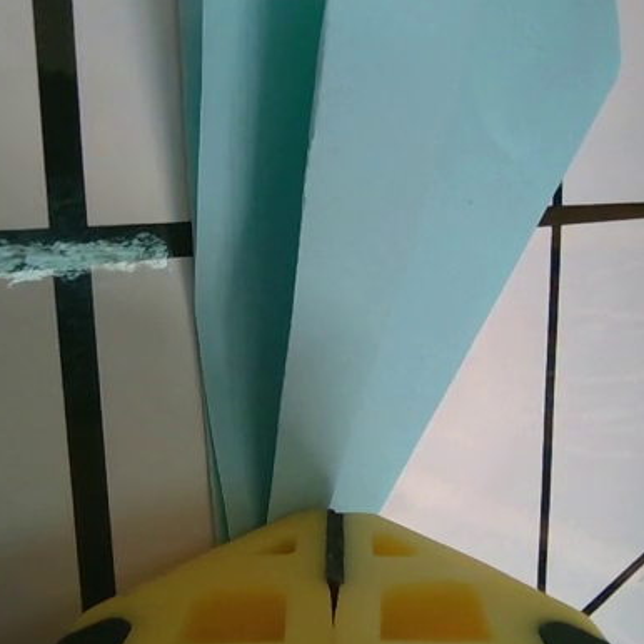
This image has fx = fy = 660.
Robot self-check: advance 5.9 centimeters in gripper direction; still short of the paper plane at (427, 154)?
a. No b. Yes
a
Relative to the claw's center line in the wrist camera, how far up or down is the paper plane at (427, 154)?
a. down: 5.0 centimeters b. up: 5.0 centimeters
b
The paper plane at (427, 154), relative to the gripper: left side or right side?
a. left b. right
b
